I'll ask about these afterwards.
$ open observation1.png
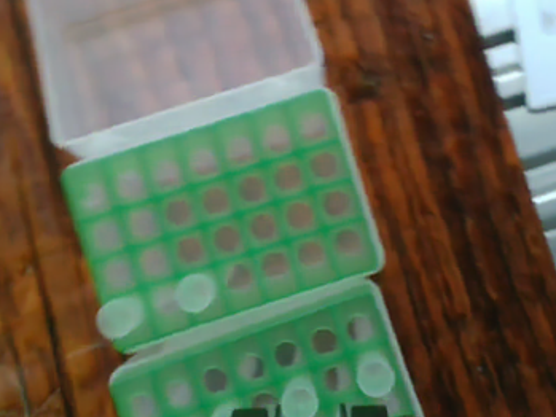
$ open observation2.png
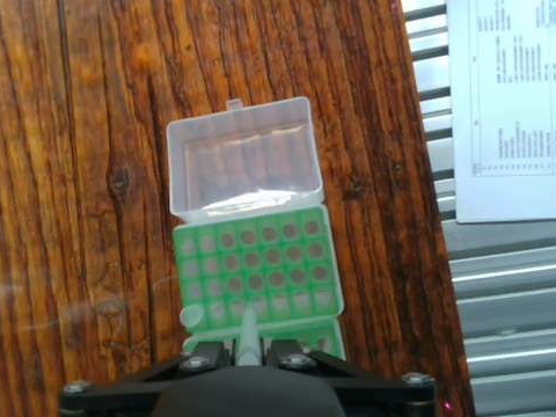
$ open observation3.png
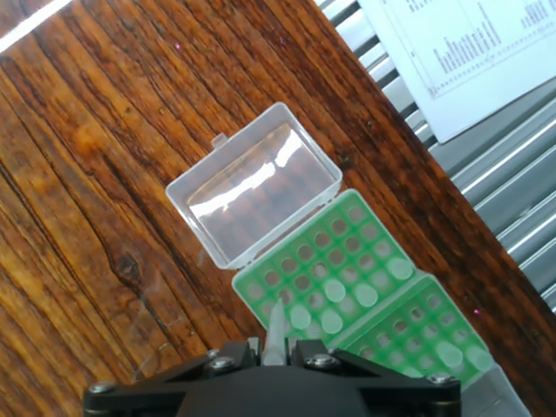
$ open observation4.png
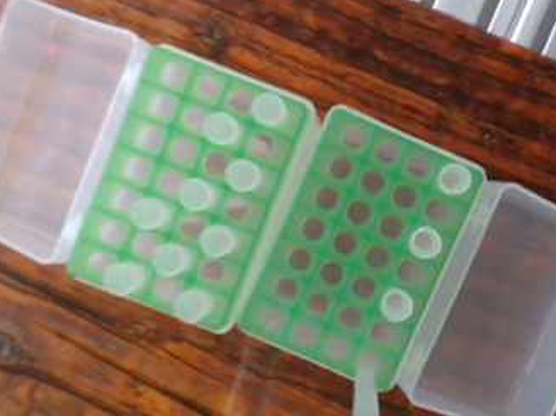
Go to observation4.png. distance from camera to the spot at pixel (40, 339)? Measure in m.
approx. 0.532 m
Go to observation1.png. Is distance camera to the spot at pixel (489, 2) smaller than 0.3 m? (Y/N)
N
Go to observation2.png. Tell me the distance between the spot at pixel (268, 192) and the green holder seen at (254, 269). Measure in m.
approx. 0.144 m
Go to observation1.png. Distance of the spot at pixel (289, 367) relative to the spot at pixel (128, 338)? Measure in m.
approx. 0.070 m
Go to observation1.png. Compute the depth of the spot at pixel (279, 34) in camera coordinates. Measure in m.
approx. 0.441 m
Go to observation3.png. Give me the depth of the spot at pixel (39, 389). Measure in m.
approx. 0.528 m
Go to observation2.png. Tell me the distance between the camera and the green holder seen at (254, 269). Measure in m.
approx. 0.408 m
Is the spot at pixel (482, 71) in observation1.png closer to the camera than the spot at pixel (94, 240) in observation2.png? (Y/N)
Y
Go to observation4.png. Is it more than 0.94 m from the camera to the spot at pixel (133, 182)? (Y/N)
N
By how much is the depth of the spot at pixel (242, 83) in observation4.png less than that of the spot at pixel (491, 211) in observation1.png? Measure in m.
0.057 m
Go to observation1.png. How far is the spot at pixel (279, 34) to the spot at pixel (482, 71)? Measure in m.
approx. 0.126 m
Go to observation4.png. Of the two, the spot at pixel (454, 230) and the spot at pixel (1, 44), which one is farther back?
the spot at pixel (1, 44)
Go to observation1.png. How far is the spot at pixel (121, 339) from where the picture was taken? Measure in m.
approx. 0.311 m
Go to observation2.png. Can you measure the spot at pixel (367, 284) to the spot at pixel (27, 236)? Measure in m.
approx. 0.374 m
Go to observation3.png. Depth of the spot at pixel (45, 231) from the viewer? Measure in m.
approx. 0.523 m
